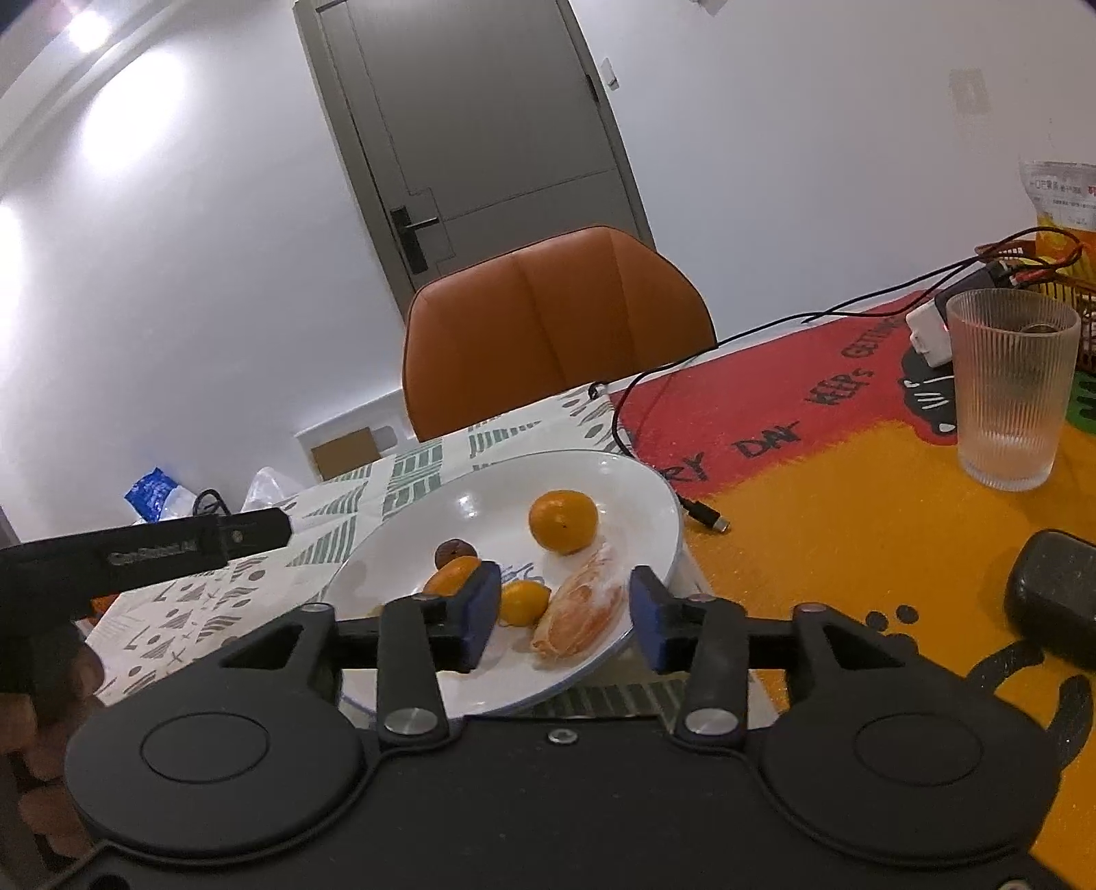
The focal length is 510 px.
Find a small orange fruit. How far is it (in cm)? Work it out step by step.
Position in the image: (561, 517)
Opposite edges: (529, 522), (597, 522)
Span in pixels = 597 - 529 = 68 px
Real span ~ 3.7 cm
Depth = focal length * real span / span in pixels = 510 * 3.7 / 68 = 27.8 cm
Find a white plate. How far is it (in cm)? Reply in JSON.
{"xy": [481, 508], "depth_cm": 33.3}
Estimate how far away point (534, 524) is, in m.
0.277
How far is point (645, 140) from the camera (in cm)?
129.5
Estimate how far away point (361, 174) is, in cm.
138.9
